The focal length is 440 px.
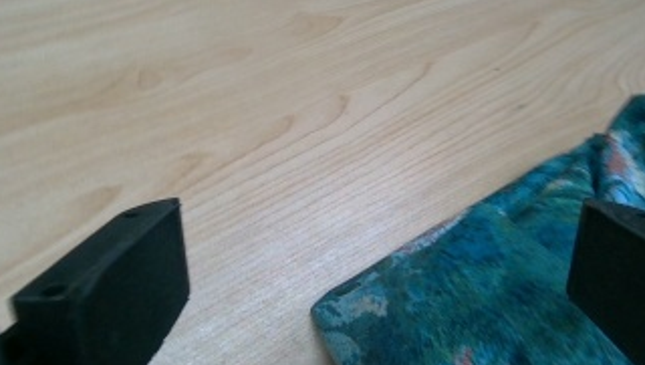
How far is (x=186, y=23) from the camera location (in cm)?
25.6

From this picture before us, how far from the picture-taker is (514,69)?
26.8cm

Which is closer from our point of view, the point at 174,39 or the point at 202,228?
the point at 202,228

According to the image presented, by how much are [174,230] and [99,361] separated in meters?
0.032

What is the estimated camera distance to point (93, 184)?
0.176m

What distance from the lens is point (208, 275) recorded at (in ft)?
0.516

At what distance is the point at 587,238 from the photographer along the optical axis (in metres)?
0.090

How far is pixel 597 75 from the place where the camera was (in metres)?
0.275

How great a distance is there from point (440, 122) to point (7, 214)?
194 mm

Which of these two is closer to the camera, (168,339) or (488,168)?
(168,339)

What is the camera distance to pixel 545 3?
13.07 inches

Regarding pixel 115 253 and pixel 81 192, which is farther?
pixel 81 192

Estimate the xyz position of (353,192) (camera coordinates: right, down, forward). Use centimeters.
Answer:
(1.4, 0.5, 19.0)

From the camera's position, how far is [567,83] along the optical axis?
265mm

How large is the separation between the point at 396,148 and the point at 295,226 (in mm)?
68

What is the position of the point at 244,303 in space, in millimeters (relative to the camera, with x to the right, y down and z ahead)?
(-27, 42, 152)

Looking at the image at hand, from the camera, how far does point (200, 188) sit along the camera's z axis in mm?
181

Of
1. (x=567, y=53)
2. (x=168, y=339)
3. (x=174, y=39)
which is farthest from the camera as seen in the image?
(x=567, y=53)

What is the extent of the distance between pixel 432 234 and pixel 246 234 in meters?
0.074

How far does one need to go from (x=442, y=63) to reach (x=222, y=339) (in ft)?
0.657

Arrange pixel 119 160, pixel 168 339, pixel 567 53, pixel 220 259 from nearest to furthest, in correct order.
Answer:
1. pixel 168 339
2. pixel 220 259
3. pixel 119 160
4. pixel 567 53

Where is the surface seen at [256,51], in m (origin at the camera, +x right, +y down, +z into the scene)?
(-0.036, -0.073, 0.246)

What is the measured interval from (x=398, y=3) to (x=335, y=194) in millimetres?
179
